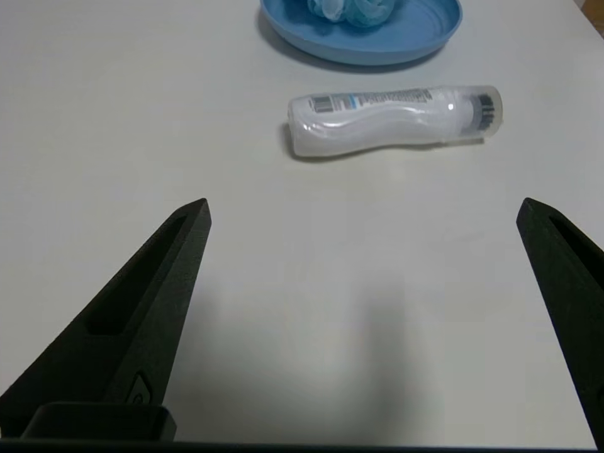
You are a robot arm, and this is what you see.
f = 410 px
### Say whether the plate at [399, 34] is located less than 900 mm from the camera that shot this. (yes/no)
yes

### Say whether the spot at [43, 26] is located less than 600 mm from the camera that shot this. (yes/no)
yes

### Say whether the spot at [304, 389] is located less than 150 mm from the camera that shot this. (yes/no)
no

